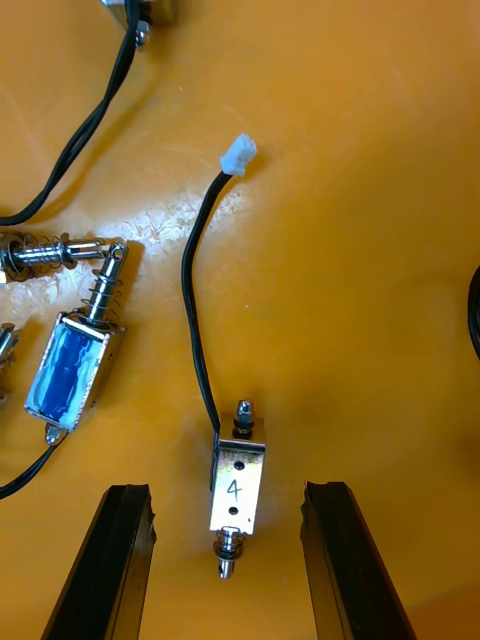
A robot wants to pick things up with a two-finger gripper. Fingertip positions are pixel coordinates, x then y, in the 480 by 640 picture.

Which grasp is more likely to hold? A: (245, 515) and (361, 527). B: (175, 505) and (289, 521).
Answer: B

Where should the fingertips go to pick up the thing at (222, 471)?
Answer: [[179, 482], [291, 492]]

